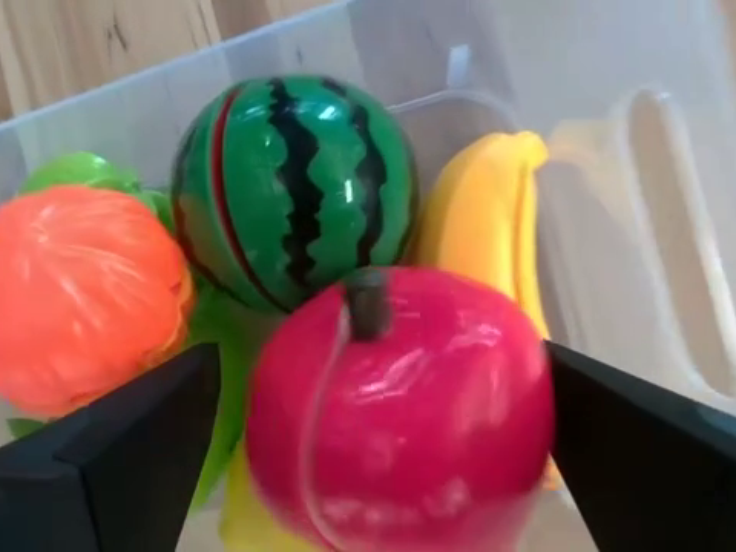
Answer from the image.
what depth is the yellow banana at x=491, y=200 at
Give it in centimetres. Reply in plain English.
That's 10.9 cm.
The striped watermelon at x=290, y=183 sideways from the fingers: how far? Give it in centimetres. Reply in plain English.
Just about 1.8 cm left.
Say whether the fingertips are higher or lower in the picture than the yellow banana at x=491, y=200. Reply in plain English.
In the picture, the fingertips appear lower than the yellow banana at x=491, y=200.
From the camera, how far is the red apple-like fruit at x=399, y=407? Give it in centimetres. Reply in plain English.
Somewhere near 7.7 cm.
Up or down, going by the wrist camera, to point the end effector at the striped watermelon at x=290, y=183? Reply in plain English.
I'd say up.
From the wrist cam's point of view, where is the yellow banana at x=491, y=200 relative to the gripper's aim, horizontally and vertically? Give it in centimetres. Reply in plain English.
2.5 cm right and 3.3 cm up, roughly.
